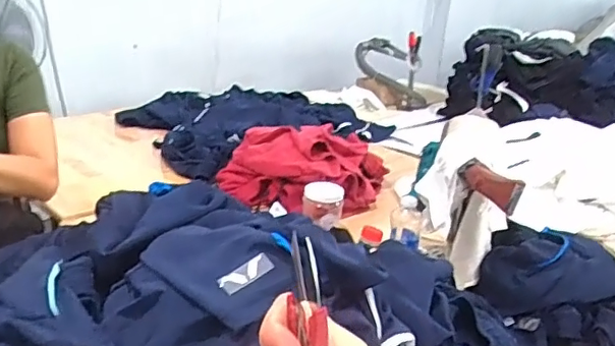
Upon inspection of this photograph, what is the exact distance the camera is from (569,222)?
153.7 centimetres

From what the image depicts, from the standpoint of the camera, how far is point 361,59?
2.447 m

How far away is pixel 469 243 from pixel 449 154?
0.177 m

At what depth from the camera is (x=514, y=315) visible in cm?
104.0

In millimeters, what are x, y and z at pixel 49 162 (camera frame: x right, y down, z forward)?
(-498, -21, 1110)

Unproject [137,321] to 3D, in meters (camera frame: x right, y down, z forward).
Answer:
(-0.174, 0.152, 0.592)

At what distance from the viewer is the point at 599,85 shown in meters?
2.233

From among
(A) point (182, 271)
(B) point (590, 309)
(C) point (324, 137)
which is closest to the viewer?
(A) point (182, 271)

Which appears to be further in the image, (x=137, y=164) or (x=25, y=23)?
(x=25, y=23)

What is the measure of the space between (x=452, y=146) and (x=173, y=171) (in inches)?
35.56

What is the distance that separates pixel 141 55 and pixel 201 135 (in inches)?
46.79

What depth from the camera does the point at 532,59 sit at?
2219 mm

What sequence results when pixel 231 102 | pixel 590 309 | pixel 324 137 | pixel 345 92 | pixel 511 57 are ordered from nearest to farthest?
1. pixel 590 309
2. pixel 324 137
3. pixel 231 102
4. pixel 511 57
5. pixel 345 92

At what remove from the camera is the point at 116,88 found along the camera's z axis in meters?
2.633

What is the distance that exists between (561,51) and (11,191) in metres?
2.003

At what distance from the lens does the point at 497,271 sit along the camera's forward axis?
1.075 metres

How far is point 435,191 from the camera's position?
1074mm

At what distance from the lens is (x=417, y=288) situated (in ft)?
2.292

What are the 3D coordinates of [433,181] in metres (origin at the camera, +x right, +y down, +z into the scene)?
(0.239, 0.016, 1.092)

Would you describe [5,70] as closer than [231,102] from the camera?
Yes

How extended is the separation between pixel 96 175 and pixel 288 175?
1.900 ft

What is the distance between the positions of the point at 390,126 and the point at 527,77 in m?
0.600

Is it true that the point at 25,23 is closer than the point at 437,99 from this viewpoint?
Yes
